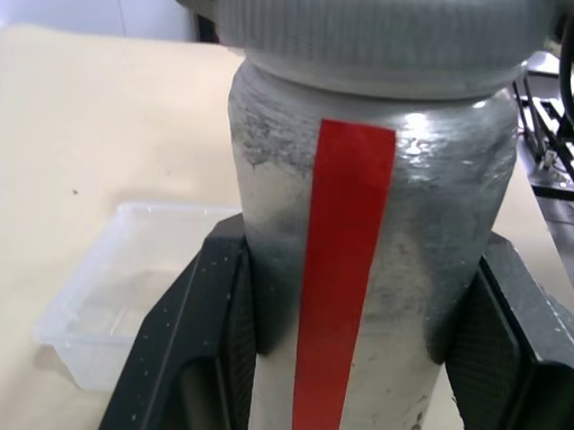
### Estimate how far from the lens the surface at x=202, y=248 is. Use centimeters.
7.6

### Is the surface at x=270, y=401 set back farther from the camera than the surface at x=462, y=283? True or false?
true

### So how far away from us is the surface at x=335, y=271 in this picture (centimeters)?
6.4

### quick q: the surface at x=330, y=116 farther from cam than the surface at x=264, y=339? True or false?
false

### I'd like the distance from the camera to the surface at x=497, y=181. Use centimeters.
6.0

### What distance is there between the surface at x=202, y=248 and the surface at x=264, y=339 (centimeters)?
2.0

